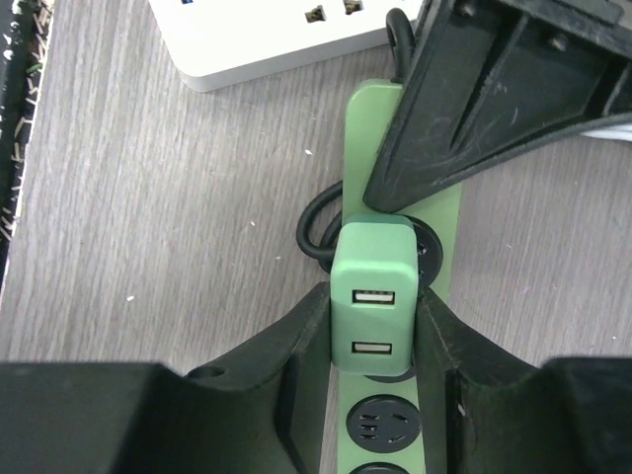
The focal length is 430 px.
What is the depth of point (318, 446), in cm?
11.8
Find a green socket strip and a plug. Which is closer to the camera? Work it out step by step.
Green socket strip: pixel (371, 106), depth: about 15.2 cm
Plug: pixel (374, 281), depth: about 12.2 cm
Comparison: 12.2 < 15.2
Closer: plug
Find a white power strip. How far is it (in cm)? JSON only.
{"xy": [238, 39], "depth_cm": 19.1}
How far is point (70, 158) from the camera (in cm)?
20.3
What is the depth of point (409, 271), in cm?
12.2
